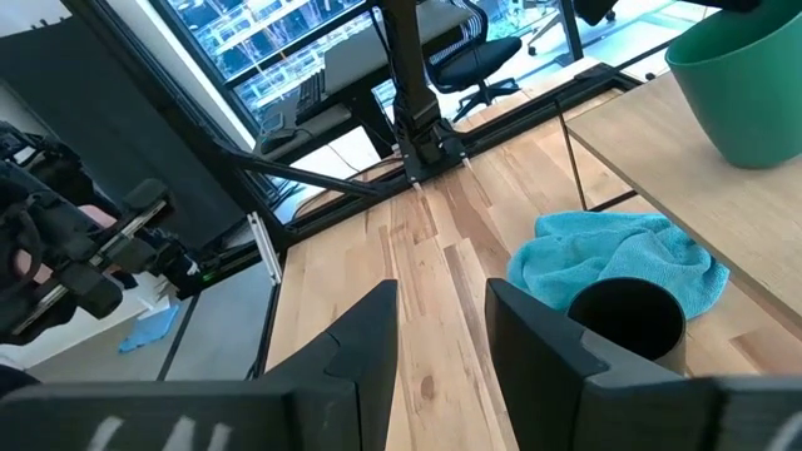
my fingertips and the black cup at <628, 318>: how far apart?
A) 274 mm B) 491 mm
A
